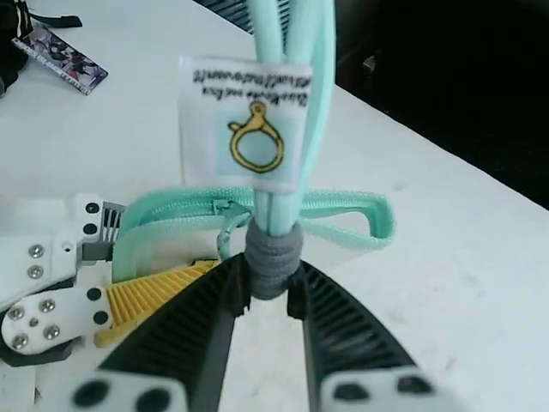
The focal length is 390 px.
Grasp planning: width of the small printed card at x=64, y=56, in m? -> Just about 0.038 m.
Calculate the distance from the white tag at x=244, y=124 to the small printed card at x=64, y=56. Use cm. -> Roughly 47.6 cm.
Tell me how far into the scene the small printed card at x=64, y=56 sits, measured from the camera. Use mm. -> I'd estimate 464 mm.
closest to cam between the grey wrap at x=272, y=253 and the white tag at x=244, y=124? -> Pretty sure it's the white tag.
